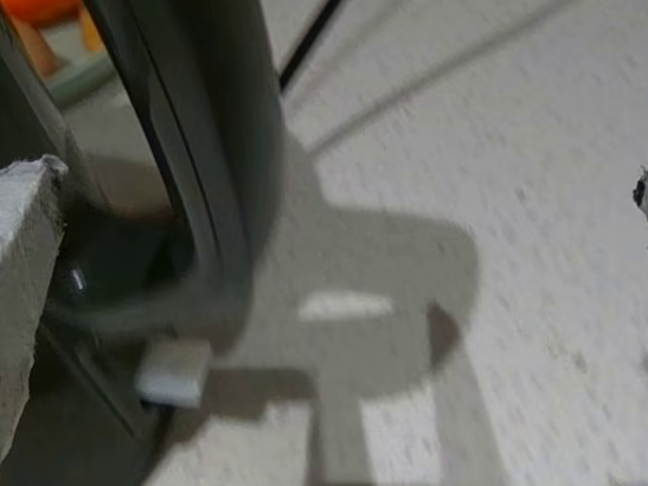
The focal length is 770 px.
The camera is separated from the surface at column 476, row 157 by 33 cm.
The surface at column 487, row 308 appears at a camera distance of 28 cm.
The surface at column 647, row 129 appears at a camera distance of 33 cm.
